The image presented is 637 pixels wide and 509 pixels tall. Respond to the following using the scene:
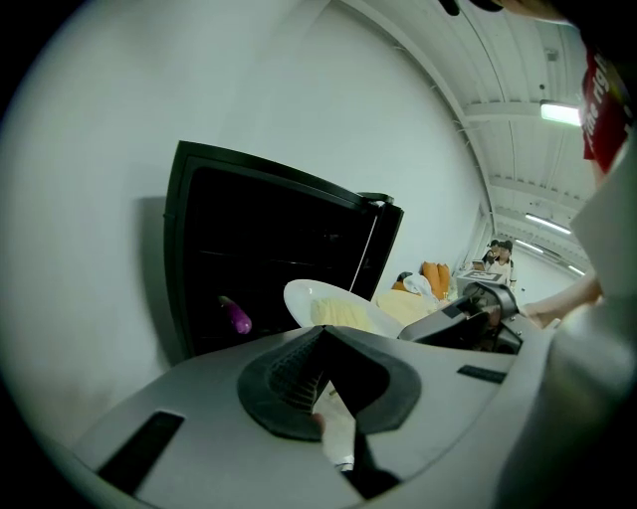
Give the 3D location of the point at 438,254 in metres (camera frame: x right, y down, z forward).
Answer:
(1.696, 0.018, 1.909)

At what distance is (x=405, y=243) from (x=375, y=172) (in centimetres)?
80.0

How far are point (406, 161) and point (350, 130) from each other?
1.980 feet

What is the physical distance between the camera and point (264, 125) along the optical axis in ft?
1.982

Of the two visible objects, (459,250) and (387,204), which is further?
(459,250)

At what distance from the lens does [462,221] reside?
203.0cm

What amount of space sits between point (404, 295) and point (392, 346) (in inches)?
32.76

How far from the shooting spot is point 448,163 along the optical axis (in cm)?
136.7

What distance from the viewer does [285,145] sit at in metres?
0.691

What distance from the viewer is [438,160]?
126.6cm

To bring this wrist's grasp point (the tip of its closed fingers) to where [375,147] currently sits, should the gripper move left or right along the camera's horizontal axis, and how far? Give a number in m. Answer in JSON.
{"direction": "right", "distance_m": 0.365}

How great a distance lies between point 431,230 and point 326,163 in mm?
1524

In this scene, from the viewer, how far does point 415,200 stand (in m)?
1.281

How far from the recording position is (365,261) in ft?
1.055

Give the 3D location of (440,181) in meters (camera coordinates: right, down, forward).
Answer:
(1.351, -0.828, 1.385)

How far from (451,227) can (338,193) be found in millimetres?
2493

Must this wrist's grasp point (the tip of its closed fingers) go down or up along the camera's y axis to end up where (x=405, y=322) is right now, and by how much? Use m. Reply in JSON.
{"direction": "down", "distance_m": 0.220}

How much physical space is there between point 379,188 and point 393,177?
181 millimetres

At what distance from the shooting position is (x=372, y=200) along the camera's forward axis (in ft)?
0.978

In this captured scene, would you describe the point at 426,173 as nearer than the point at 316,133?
No

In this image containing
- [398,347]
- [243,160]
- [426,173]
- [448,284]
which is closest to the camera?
[398,347]

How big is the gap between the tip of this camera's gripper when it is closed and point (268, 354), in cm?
5.7

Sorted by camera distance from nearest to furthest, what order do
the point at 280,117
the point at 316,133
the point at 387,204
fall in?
the point at 387,204 < the point at 280,117 < the point at 316,133

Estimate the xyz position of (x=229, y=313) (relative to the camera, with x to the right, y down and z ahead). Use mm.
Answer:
(-238, 155, 330)

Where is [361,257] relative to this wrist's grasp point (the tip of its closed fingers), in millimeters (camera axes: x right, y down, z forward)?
(76, -42, 214)

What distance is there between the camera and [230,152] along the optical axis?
0.176 meters

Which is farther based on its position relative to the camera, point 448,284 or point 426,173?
point 448,284
